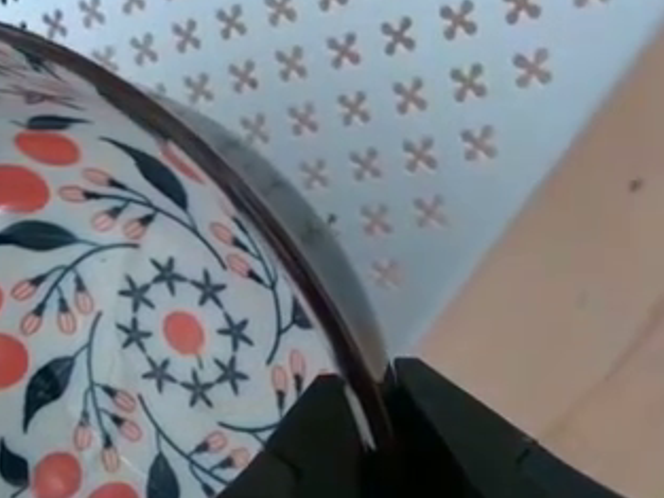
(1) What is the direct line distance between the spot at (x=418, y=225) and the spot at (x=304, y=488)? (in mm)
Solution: 216
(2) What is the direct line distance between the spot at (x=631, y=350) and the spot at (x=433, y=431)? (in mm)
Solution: 207
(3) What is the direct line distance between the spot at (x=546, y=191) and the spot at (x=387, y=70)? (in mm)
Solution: 75
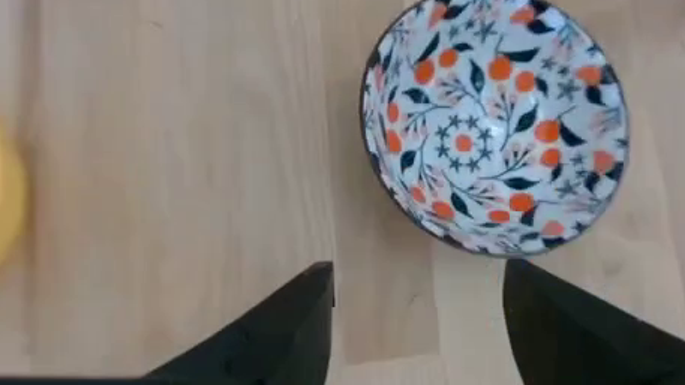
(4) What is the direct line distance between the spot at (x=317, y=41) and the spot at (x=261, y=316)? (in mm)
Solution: 207
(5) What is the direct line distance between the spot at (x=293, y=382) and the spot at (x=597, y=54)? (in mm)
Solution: 212
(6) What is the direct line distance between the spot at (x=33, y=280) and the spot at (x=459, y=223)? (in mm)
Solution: 195
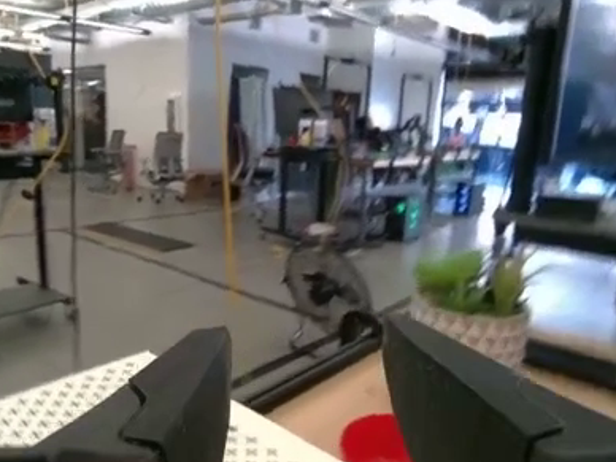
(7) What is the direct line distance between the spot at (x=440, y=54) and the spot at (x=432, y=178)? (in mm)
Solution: 1115
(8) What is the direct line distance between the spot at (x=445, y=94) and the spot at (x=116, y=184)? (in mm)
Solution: 3258
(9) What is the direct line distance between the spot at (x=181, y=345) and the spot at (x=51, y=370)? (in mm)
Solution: 2411
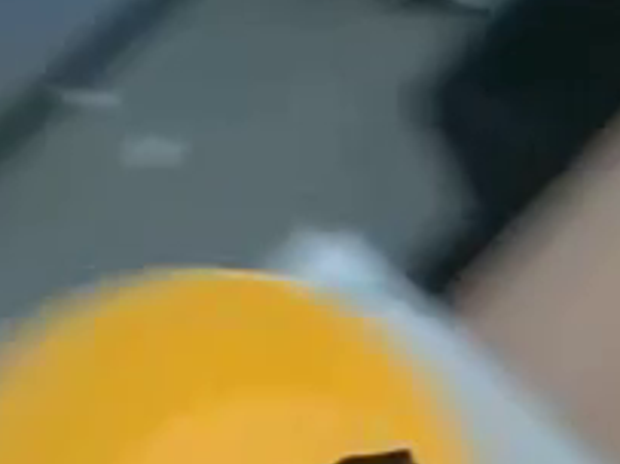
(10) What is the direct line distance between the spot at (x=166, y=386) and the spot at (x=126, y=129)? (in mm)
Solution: 1489
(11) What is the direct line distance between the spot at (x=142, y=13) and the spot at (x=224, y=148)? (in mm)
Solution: 344
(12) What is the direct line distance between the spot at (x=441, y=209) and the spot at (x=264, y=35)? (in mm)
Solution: 472
